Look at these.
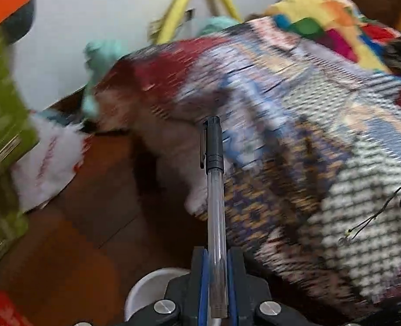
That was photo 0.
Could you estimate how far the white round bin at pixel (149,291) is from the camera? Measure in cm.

about 53.5 cm

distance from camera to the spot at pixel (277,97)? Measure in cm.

about 45.2 cm

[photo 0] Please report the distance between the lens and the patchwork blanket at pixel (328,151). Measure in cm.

about 39.8 cm

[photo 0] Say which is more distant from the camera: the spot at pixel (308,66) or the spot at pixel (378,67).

the spot at pixel (378,67)

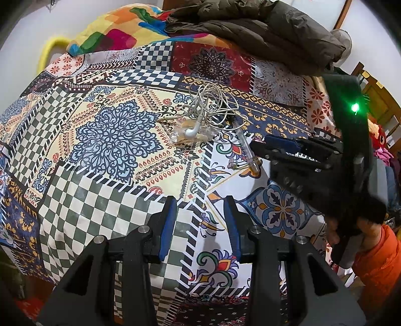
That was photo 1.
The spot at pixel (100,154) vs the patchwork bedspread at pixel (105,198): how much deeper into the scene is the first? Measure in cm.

about 2.3 cm

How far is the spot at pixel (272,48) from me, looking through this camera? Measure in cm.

about 26.0 cm

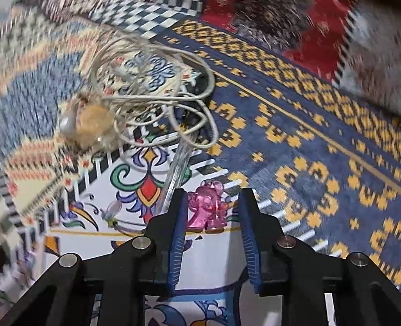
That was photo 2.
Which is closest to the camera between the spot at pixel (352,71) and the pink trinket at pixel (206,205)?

the pink trinket at pixel (206,205)

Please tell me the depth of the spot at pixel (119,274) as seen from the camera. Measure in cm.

about 6.6 cm

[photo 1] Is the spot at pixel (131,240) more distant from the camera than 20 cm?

no

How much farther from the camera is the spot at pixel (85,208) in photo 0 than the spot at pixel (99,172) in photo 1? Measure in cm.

65.0 cm

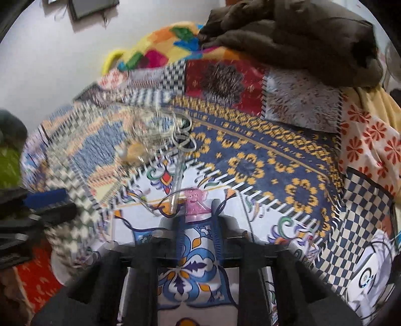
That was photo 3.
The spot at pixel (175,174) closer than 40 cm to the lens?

yes

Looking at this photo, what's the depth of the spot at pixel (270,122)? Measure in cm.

about 20.0 cm

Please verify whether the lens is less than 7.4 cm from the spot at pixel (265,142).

no

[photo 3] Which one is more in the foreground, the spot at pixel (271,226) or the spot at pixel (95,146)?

the spot at pixel (271,226)

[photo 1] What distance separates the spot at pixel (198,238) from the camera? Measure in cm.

about 13.6 cm

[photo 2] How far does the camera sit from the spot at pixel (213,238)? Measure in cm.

about 12.5 cm

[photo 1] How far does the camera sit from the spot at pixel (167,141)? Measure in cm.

about 18.4 cm

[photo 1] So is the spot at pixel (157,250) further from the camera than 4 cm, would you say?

yes

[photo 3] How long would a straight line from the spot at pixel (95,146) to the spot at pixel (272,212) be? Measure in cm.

about 28.9 cm

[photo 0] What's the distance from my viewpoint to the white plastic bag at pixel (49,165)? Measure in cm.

about 74.7 cm

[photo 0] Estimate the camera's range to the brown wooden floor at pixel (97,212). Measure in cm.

about 79.3 cm

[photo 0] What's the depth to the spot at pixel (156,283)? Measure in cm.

about 52.8 cm

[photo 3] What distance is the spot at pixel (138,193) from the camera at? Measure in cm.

about 16.8 cm

